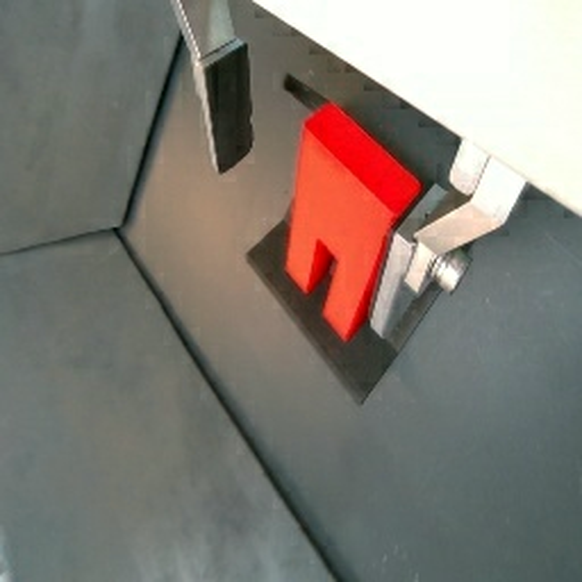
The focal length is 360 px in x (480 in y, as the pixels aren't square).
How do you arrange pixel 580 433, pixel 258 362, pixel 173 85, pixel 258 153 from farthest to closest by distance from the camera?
pixel 173 85 > pixel 258 362 > pixel 258 153 > pixel 580 433

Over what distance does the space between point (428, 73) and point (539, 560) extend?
26.1 centimetres

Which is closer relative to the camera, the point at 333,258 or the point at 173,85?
the point at 333,258

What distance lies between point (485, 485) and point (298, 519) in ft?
0.52

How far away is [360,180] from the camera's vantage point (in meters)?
0.17

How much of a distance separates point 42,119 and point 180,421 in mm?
266

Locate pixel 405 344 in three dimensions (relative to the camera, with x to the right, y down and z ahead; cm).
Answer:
(8.7, 2.9, 25.4)

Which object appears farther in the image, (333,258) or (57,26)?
(57,26)

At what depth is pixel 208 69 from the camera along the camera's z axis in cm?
13.4

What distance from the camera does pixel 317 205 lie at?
0.21 metres

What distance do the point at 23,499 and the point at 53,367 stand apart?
93 millimetres

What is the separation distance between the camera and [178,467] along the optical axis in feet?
1.06

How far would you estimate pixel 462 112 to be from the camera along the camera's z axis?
6.4 cm

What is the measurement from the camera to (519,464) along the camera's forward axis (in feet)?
0.73

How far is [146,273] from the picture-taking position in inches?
15.75

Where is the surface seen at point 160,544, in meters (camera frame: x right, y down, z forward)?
(-0.107, 0.164, 0.304)

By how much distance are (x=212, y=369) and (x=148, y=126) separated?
0.649ft

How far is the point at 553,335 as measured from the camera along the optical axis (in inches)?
8.20

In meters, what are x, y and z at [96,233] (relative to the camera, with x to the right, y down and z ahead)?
(-0.222, -0.052, 0.418)

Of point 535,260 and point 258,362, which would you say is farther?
point 258,362

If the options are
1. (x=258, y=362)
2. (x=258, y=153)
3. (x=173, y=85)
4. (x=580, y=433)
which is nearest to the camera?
(x=580, y=433)

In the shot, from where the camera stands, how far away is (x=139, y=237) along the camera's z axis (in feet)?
1.31

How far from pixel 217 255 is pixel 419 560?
0.26 metres
